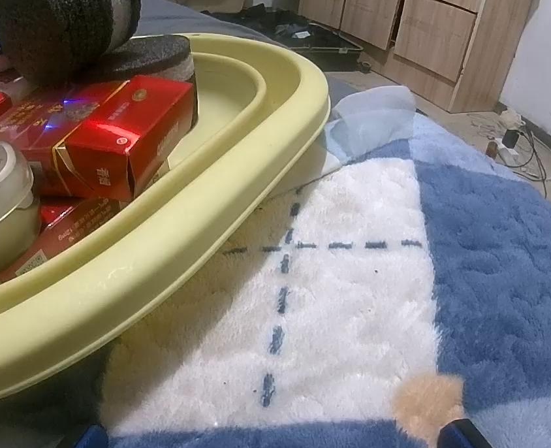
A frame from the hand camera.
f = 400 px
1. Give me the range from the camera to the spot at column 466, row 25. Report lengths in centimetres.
About 136.9 centimetres.
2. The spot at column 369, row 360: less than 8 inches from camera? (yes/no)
Yes.
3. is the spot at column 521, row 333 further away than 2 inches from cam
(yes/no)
Yes.
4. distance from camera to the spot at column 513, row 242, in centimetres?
About 15.6 centimetres.
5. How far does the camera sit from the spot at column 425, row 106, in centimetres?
About 159.1 centimetres.
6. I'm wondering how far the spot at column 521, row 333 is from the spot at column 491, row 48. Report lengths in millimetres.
About 1790 millimetres.
